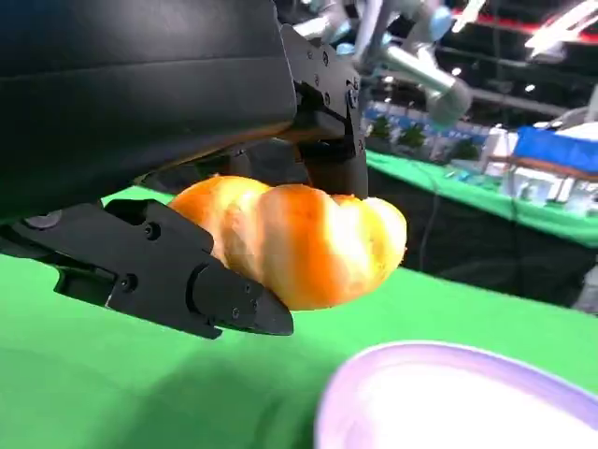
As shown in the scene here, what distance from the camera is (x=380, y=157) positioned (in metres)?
0.96

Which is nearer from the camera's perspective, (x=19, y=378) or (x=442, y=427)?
(x=19, y=378)

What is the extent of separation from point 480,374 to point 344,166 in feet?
0.58

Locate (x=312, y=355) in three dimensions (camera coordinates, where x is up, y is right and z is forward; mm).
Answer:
(-86, 6, 242)

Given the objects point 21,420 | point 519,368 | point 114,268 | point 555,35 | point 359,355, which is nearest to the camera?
point 114,268

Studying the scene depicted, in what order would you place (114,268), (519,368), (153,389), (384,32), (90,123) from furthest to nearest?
(384,32) > (519,368) > (153,389) > (114,268) > (90,123)

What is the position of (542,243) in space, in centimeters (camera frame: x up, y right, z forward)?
(-4.0, 53.7, 82.2)

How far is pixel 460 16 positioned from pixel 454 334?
5.96 meters

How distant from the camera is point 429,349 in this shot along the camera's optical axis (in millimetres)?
236

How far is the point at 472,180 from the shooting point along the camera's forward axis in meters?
0.99

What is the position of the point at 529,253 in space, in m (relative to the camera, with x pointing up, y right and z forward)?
(-0.064, 0.514, 0.833)

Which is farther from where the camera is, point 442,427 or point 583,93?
point 583,93

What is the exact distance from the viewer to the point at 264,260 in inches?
4.84

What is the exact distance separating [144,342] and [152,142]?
0.19 m

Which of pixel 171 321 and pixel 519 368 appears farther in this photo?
pixel 519 368

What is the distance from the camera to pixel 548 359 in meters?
0.31

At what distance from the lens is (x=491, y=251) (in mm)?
849

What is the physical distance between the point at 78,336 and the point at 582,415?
29.3cm

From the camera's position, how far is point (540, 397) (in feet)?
0.73

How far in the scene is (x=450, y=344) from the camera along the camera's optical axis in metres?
0.24

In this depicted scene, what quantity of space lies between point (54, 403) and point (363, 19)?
1.74 meters

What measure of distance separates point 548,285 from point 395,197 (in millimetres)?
406

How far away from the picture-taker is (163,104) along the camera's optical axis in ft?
0.21
